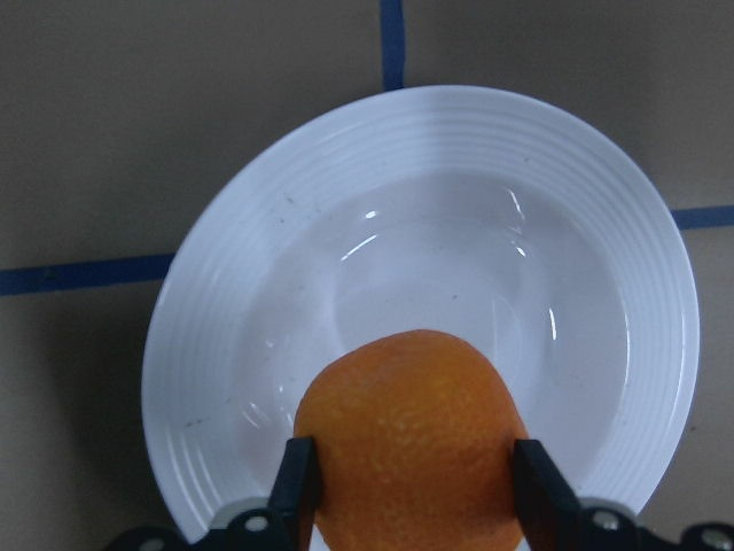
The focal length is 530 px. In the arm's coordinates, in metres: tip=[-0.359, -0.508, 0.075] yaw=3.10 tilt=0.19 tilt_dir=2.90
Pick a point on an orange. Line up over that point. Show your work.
Orange: at (411, 418)
Where the gripper would land: (411, 468)
Offset right in the image ≈ -0.003 m
Offset up in the image ≈ 0.021 m
Image right, in the arm's axes = (cos(yaw), sin(yaw)) = (cos(3.10), sin(3.10)) = (-0.999, 0.042)
Image up, in the arm's axes = (-sin(yaw), cos(yaw)) = (-0.042, -0.999)
Move = offset right × image right + offset up × image up = -0.003 × (-0.999, 0.042) + 0.021 × (-0.042, -0.999) = (0.002, -0.021) m
Target = tip + move = (-0.359, -0.508) + (0.002, -0.021) = (-0.357, -0.529) m
Length of the move = √(0.002² + (-0.021)²) = 0.021 m
Lined up before the move (within 0.02 m)? 0.021 ≥ 0.02, so no
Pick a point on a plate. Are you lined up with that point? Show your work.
Plate: at (465, 211)
Where the gripper would land: (411, 468)
Offset right in the image ≈ 0.037 m
Offset up in the image ≈ 0.075 m
Image right, in the arm's axes = (cos(yaw), sin(yaw)) = (cos(3.10), sin(3.10)) = (-0.999, 0.042)
Image up, in the arm's axes = (-sin(yaw), cos(yaw)) = (-0.042, -0.999)
Move = offset right × image right + offset up × image up = 0.037 × (-0.999, 0.042) + 0.075 × (-0.042, -0.999) = (-0.040, -0.073) m
Target = tip + move = (-0.359, -0.508) + (-0.040, -0.073) = (-0.399, -0.581) m
Length of the move = √((-0.040)² + (-0.073)²) = 0.083 m
Lined up (within 0.02 m)? 0.083 ≥ 0.02, so no
